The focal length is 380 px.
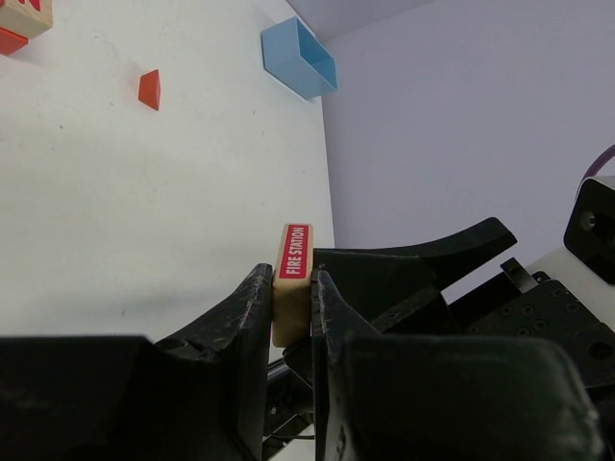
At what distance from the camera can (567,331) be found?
16.2 cm

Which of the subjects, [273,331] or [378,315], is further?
[378,315]

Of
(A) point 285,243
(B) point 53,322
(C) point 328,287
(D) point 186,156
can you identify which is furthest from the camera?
(D) point 186,156

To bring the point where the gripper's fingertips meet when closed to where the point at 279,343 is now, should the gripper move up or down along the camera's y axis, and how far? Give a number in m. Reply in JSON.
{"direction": "down", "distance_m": 0.024}

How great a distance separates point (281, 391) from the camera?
0.575 metres

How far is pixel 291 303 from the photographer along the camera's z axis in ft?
0.435

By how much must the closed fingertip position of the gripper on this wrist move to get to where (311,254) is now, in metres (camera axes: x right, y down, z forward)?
(0.008, -0.009, 0.000)

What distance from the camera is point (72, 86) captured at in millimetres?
343

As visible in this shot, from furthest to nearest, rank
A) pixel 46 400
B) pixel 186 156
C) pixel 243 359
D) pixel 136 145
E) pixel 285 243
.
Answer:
pixel 186 156 > pixel 136 145 > pixel 285 243 > pixel 243 359 > pixel 46 400

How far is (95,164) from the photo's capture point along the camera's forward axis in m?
0.356

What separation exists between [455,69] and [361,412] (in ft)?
2.944

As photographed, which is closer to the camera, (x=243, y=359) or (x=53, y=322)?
(x=243, y=359)

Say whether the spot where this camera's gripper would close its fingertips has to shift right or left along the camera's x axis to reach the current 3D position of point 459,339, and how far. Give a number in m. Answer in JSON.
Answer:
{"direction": "right", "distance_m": 0.020}

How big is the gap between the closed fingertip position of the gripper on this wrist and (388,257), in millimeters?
74

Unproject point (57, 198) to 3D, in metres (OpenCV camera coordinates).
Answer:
(-0.215, -0.031, 0.320)

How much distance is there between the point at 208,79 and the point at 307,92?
30.1 cm

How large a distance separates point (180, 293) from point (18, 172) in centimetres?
19.8

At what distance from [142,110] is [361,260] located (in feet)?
1.095

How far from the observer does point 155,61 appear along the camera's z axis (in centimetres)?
43.7

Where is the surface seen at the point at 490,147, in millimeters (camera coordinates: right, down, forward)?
(369, -174, 755)

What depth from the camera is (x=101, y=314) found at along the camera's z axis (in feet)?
1.128

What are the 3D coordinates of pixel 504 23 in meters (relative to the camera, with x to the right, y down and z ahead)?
(0.397, -0.425, 0.753)

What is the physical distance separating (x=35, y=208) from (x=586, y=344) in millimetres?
372

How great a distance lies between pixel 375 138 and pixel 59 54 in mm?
651

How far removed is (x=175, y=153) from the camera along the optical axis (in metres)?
0.450

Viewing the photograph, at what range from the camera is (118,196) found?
0.374 metres
